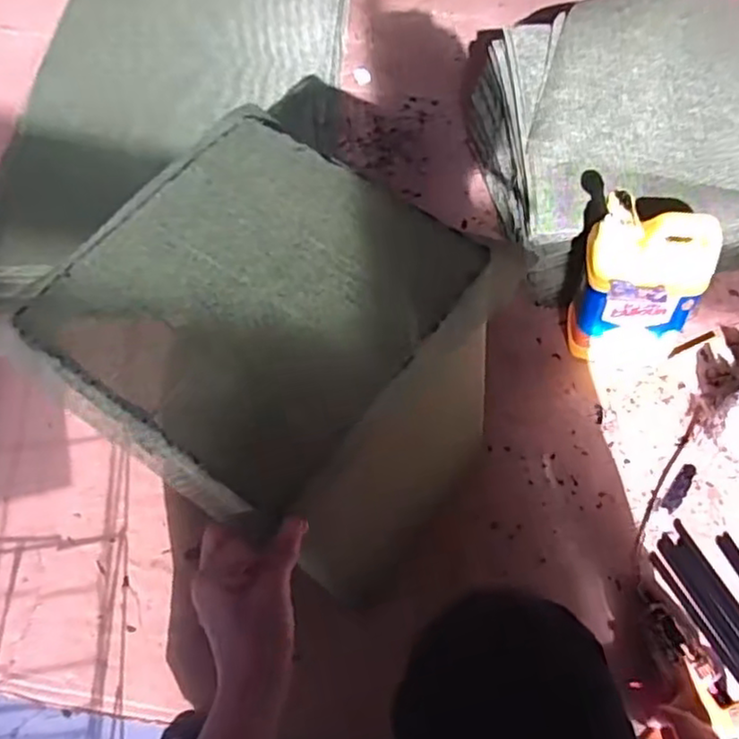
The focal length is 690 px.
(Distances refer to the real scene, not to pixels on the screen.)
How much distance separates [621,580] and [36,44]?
1357 mm

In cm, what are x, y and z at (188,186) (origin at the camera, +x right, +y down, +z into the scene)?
(-14.5, -15.0, 63.4)

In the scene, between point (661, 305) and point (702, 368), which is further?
point (702, 368)

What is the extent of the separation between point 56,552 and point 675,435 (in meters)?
0.818

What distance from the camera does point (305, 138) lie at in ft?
3.791

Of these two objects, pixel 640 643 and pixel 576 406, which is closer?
pixel 640 643

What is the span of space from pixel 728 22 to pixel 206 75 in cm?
79.8

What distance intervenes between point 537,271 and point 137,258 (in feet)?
1.766

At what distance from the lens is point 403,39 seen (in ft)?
4.292

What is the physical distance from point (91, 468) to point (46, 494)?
0.065m

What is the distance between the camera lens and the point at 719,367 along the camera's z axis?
2.963 feet

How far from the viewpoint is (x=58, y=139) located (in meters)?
1.193

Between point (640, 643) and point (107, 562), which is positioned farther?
point (107, 562)

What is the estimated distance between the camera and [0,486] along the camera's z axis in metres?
0.981

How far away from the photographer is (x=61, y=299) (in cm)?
58.6

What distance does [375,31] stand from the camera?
52.10 inches

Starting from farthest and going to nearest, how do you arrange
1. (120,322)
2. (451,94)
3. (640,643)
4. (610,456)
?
(451,94) > (610,456) > (640,643) > (120,322)

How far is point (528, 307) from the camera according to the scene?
101.7cm

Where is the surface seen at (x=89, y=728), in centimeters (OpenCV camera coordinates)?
(-31.8, 42.3, 82.5)

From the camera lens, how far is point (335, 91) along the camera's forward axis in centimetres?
123.4

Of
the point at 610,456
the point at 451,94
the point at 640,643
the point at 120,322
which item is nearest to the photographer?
the point at 120,322

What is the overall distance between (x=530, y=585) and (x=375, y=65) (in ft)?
3.082

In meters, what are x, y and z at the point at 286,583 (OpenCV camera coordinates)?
(-0.051, 0.144, 0.458)
